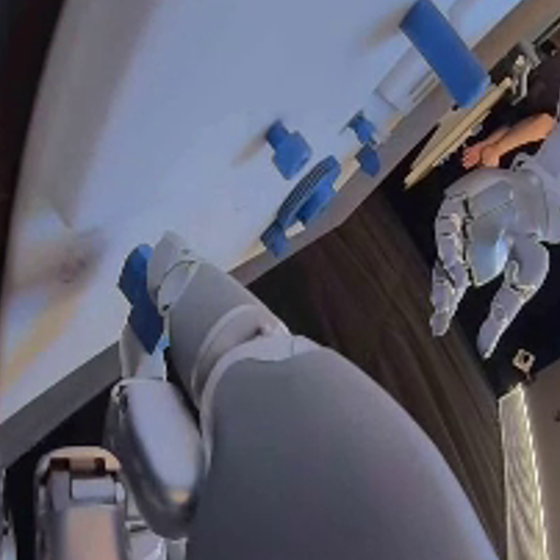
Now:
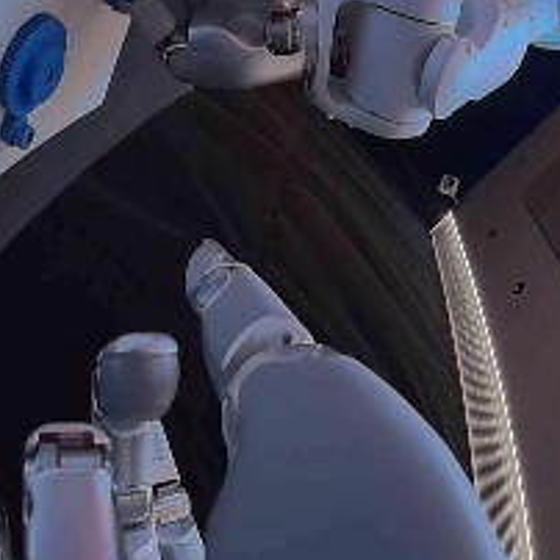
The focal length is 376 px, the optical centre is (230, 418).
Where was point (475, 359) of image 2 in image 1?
[526, 537]
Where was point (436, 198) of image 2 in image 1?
[510, 370]
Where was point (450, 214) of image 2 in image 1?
[520, 388]
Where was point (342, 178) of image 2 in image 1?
[431, 333]
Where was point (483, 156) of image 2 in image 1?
out of view
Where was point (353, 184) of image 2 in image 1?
[439, 340]
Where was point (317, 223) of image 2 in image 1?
[407, 372]
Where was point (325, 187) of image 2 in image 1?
[417, 338]
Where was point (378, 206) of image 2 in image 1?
[458, 367]
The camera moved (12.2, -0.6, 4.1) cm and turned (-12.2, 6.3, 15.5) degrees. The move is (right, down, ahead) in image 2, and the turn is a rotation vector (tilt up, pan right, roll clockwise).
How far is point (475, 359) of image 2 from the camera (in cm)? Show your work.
Match in image 1: (526, 537)
Lens distortion: too large to triangulate
Depth by eye ≈ 192.7 cm
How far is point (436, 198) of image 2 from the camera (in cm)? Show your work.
Match in image 1: (510, 370)
Lens distortion: too large to triangulate
Depth by eye ≈ 280.9 cm
